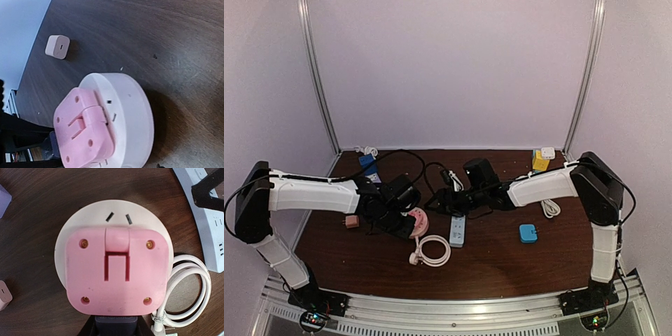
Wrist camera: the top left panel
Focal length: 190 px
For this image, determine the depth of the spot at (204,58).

About 15.4 centimeters from the camera.

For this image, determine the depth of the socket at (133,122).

About 13.2 centimeters from the camera.

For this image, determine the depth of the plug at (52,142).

About 16.6 centimeters from the camera.

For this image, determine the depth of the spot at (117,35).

About 24.3 centimeters from the camera.

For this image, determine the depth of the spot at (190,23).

About 16.8 centimeters from the camera.

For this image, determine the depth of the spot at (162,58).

About 18.8 centimeters from the camera.

